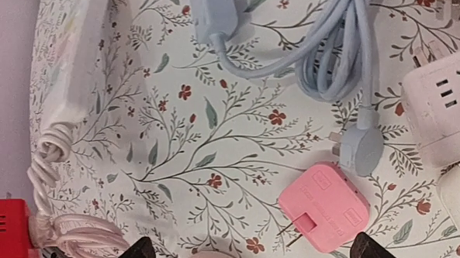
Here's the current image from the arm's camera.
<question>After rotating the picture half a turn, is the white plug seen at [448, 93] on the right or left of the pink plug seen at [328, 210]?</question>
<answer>Left.</answer>
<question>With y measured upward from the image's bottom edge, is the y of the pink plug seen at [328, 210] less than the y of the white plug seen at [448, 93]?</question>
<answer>Yes.</answer>
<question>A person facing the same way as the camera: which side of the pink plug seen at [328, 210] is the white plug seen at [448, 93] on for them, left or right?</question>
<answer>Right.</answer>
